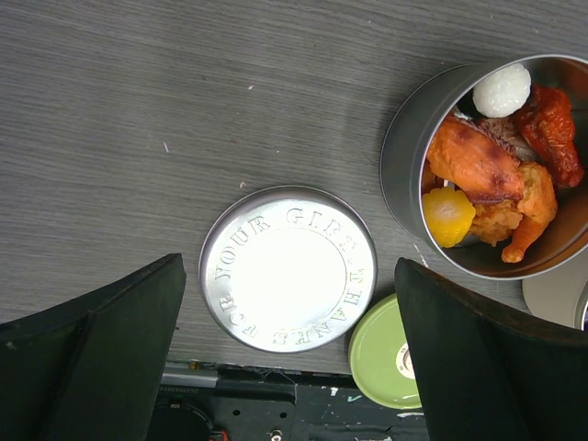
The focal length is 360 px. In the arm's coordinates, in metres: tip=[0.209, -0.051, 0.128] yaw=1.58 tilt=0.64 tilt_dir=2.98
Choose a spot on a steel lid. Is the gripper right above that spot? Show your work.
Steel lid: at (288, 266)
Where the gripper would land: (271, 209)
Offset right in the picture ≈ 0.012 m
Offset up in the picture ≈ -0.043 m
Picture right, in the arm's axes = (cos(yaw), sin(yaw)) = (cos(1.58), sin(1.58)) = (-0.009, 1.000)
Picture up, in the arm's axes = (-sin(yaw), cos(yaw)) = (-1.000, -0.009)
Move = offset right × picture right + offset up × picture up = 0.012 × (-0.009, 1.000) + (-0.043) × (-1.000, -0.009) = (0.043, 0.012) m
Goal = tip + move = (0.209, -0.051) + (0.043, 0.012) = (0.252, -0.039) m
Length of the move = √(0.043² + 0.012²) = 0.045 m
Lined up (within 0.02 m)? 0.045 ≥ 0.02, so no
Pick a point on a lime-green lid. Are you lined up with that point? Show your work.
Lime-green lid: at (380, 363)
Where the gripper would land: (271, 209)
Offset right in the picture ≈ 0.090 m
Offset up in the picture ≈ -0.134 m
Picture right, in the arm's axes = (cos(yaw), sin(yaw)) = (cos(1.58), sin(1.58)) = (-0.009, 1.000)
Picture up, in the arm's axes = (-sin(yaw), cos(yaw)) = (-1.000, -0.009)
Move = offset right × picture right + offset up × picture up = 0.090 × (-0.009, 1.000) + (-0.134) × (-1.000, -0.009) = (0.133, 0.091) m
Goal = tip + move = (0.209, -0.051) + (0.133, 0.091) = (0.342, 0.040) m
Length of the move = √(0.133² + 0.091²) = 0.161 m
Lined up (within 0.02 m)? 0.161 ≥ 0.02, so no
